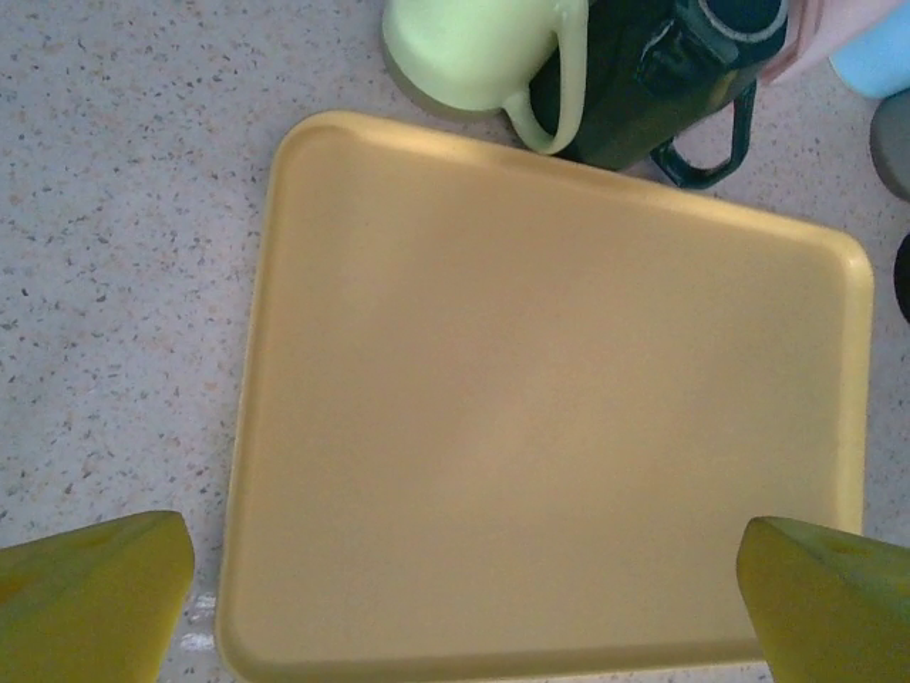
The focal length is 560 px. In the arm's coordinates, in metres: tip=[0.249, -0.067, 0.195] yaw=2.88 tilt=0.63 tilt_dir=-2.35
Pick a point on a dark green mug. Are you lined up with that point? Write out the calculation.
Dark green mug: pixel (640, 100)
Where the gripper would land, going straight down: (335, 436)
Offset right in the picture ≈ 0.122 m
Offset up in the picture ≈ 0.150 m
Picture right, in the arm's axes = (cos(yaw), sin(yaw)) = (cos(2.88), sin(2.88)) = (-0.966, 0.259)
Picture up, in the arm's axes = (-sin(yaw), cos(yaw)) = (-0.259, -0.966)
Move = offset right · picture right + offset up · picture up = 0.122 · (-0.966, 0.259) + 0.150 · (-0.259, -0.966) = (-0.157, -0.113) m
Target = tip + move = (0.249, -0.067) + (-0.157, -0.113) = (0.092, -0.180) m
Length of the move = √((-0.157)² + (-0.113)²) = 0.193 m
Lined up (within 0.02 m)? 0.193 ≥ 0.02, so no
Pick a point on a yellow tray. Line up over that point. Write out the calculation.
Yellow tray: pixel (555, 427)
Where the gripper would land, going straight down: (335, 436)
Offset right in the picture ≈ 0.117 m
Offset up in the picture ≈ 0.000 m
Picture right, in the arm's axes = (cos(yaw), sin(yaw)) = (cos(2.88), sin(2.88)) = (-0.966, 0.259)
Picture up, in the arm's axes = (-sin(yaw), cos(yaw)) = (-0.259, -0.966)
Move = offset right · picture right + offset up · picture up = 0.117 · (-0.966, 0.259) + 0.000 · (-0.259, -0.966) = (-0.113, 0.030) m
Target = tip + move = (0.249, -0.067) + (-0.113, 0.030) = (0.136, -0.037) m
Length of the move = √((-0.113)² + 0.030²) = 0.117 m
Lined up already (within 0.02 m)? 0.117 ≥ 0.02, so no
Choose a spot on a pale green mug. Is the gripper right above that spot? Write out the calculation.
Pale green mug: pixel (477, 50)
Where the gripper would land, going straight down: (335, 436)
Offset right in the picture ≈ 0.051 m
Offset up in the picture ≈ 0.169 m
Picture right, in the arm's axes = (cos(yaw), sin(yaw)) = (cos(2.88), sin(2.88)) = (-0.966, 0.259)
Picture up, in the arm's axes = (-sin(yaw), cos(yaw)) = (-0.259, -0.966)
Move = offset right · picture right + offset up · picture up = 0.051 · (-0.966, 0.259) + 0.169 · (-0.259, -0.966) = (-0.093, -0.150) m
Target = tip + move = (0.249, -0.067) + (-0.093, -0.150) = (0.156, -0.217) m
Length of the move = √((-0.093)² + (-0.150)²) = 0.176 m
Lined up (within 0.02 m)? 0.176 ≥ 0.02, so no
